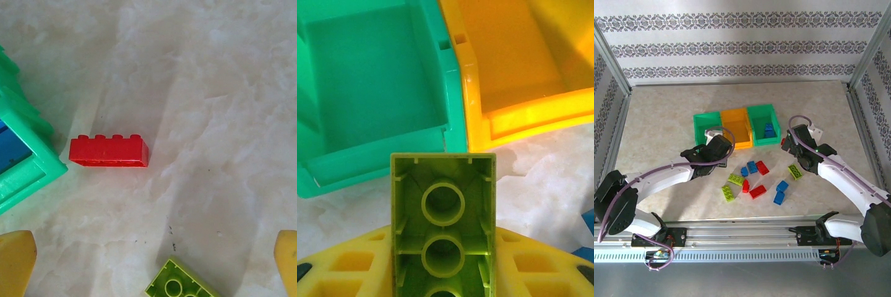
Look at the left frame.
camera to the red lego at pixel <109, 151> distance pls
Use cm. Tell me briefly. Along the camera's viewing axis, the red lego at pixel <109, 151> is 20.5 centimetres out.
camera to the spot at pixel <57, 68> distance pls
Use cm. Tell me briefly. Along the camera's viewing axis, the spot at pixel <57, 68> is 27.4 centimetres out.
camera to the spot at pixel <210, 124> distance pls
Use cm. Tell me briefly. Along the camera's viewing axis, the spot at pixel <210, 124> is 22.9 centimetres out.
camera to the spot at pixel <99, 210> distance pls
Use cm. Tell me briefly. Along the camera's viewing axis, the spot at pixel <99, 210> is 22.6 centimetres out.
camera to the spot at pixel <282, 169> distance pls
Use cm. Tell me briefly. Along the camera's viewing axis, the spot at pixel <282, 169> is 20.8 centimetres out.
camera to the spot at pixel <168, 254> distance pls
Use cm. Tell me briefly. Along the camera's viewing axis, the spot at pixel <168, 254> is 20.6 centimetres out.
